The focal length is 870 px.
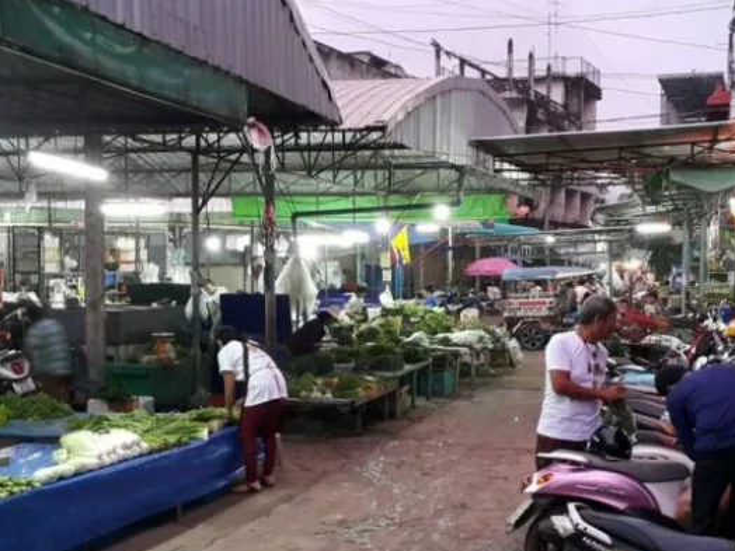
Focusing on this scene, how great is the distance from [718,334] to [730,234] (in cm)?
1675

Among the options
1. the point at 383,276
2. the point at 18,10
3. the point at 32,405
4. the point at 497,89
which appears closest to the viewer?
the point at 18,10

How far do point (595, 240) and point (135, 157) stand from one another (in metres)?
19.1

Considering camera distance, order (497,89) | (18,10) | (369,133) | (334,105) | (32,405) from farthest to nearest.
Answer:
(497,89) > (369,133) > (334,105) > (32,405) > (18,10)

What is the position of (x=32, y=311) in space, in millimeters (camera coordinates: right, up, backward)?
(-4118, -458, -11053)

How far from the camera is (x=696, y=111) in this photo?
135 ft

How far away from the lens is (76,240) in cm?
3051

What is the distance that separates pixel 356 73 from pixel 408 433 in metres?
27.6

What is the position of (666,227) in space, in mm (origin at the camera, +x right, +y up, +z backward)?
(8847, 1418, -25295)

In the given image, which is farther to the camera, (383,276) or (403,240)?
(383,276)

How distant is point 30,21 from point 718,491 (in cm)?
551

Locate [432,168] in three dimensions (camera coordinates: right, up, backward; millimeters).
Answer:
(1503, 2437, -20009)

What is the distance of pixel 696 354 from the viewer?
8.89 meters

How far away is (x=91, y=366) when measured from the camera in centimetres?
1193

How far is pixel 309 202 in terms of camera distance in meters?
25.1

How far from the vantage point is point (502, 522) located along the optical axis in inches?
294

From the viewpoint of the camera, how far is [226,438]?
8.50 m

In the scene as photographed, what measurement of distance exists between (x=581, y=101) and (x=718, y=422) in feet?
157

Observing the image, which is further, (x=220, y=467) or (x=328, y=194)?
(x=328, y=194)

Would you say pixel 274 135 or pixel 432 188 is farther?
pixel 432 188

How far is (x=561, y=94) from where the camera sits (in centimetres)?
4906

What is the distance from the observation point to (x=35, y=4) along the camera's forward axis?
20.9 feet

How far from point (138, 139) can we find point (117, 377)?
389cm
